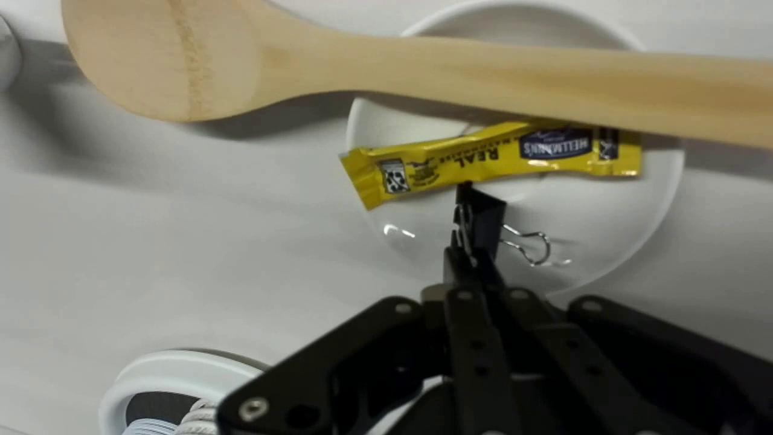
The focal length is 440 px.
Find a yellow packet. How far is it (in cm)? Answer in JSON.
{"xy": [495, 160], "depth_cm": 16.7}
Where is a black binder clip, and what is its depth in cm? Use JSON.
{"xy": [488, 220], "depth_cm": 16.4}
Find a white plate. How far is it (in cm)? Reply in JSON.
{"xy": [604, 220], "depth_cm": 17.0}
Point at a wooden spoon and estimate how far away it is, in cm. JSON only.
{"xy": [423, 63], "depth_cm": 14.5}
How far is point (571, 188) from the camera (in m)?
0.172
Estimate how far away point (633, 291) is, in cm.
19.9
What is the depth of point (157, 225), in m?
0.261
